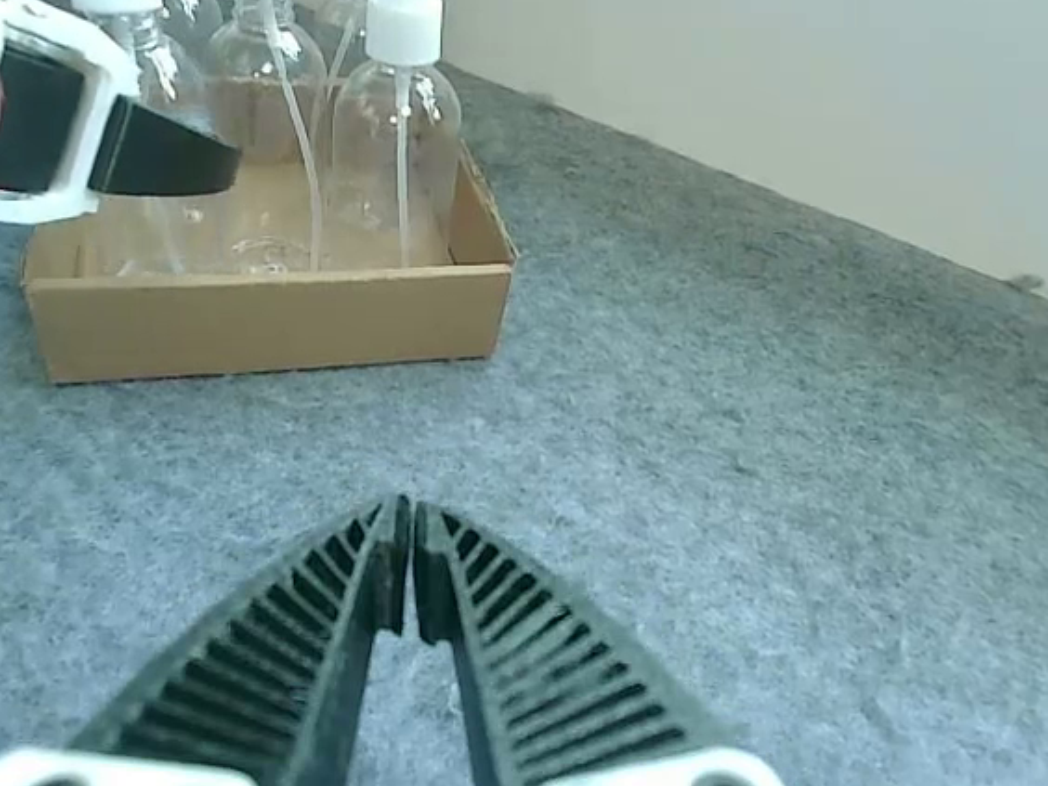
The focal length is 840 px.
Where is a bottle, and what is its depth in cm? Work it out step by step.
Position in the image: (398, 108)
Endpoints: (342, 85), (454, 91)
Size in the image = √((454 − 342)² + (91 − 85)²) = 112 px
Actual size ≈ 3.5 cm
Distance = focal length × actual size ÷ size in the image = 840 × 3.5 ÷ 112 = 26.2 cm
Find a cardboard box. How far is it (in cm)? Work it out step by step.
Position in the image: (179, 326)
Endpoints: (38, 330), (514, 247)
Size in the image = √((514 − 38)² + (330 − 247)²) = 483 px
Actual size ≈ 15.6 cm
Distance = focal length × actual size ÷ size in the image = 840 × 15.6 ÷ 483 = 27.1 cm
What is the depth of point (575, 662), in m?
0.095
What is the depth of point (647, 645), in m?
0.232
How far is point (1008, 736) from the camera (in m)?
0.225
